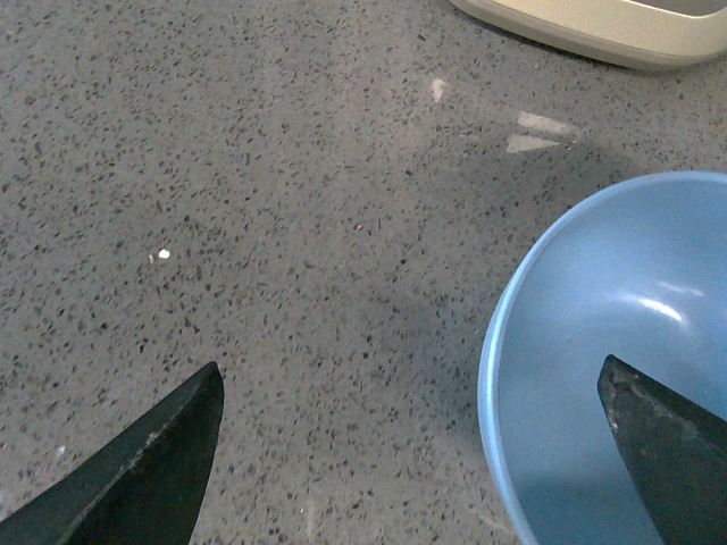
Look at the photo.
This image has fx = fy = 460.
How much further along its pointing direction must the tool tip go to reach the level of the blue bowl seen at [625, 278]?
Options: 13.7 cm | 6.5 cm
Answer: 6.5 cm
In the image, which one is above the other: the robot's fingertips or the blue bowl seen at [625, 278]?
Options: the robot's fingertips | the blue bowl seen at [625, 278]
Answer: the blue bowl seen at [625, 278]
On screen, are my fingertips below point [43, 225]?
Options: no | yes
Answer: yes
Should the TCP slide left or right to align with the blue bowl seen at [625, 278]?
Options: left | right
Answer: right
